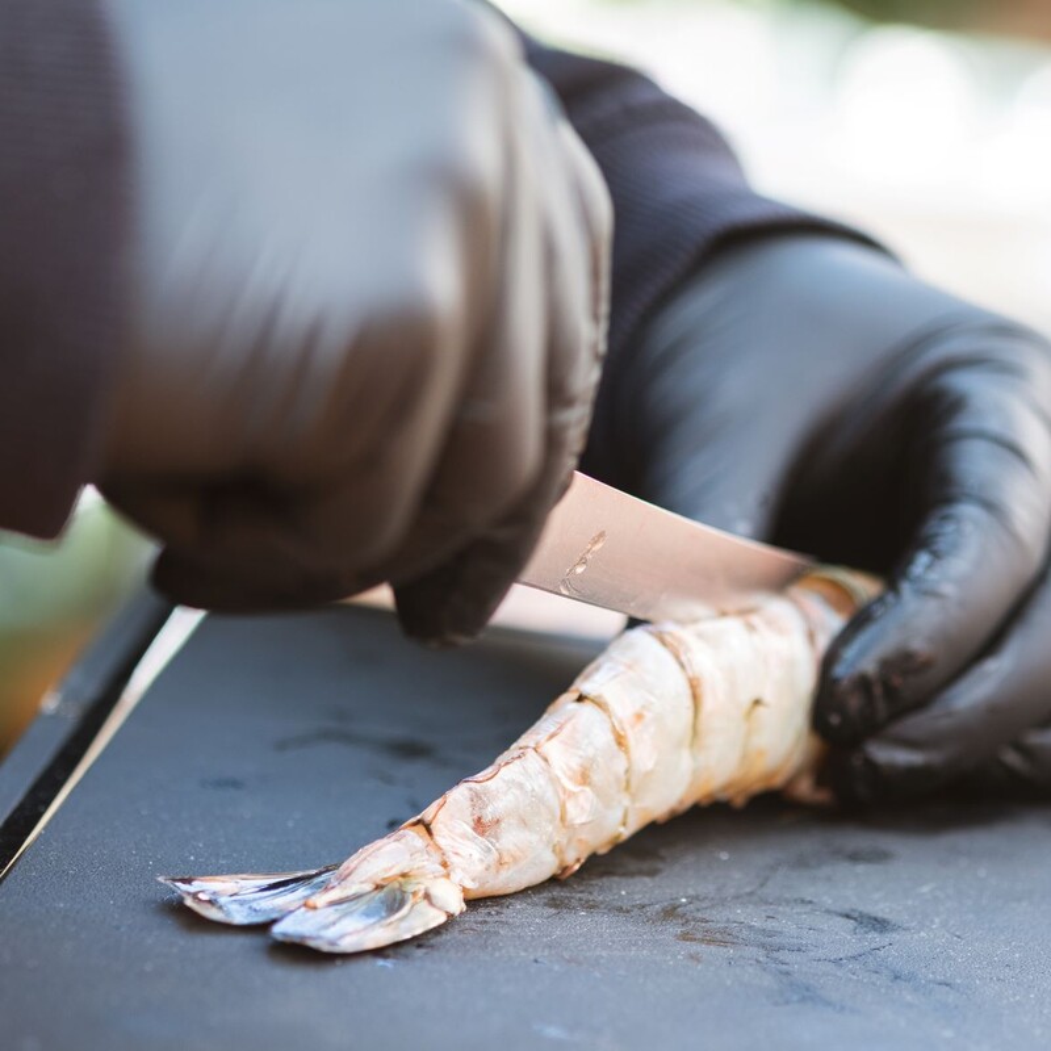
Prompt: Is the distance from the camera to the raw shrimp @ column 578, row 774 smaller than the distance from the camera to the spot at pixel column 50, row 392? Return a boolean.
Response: false

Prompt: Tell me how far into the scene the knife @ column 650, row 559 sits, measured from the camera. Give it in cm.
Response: 37.1 cm

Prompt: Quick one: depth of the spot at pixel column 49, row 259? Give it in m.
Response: 0.257 m

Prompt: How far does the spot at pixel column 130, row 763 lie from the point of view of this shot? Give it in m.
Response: 0.387 m

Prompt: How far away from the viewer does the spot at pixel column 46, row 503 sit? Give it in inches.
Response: 10.4 in

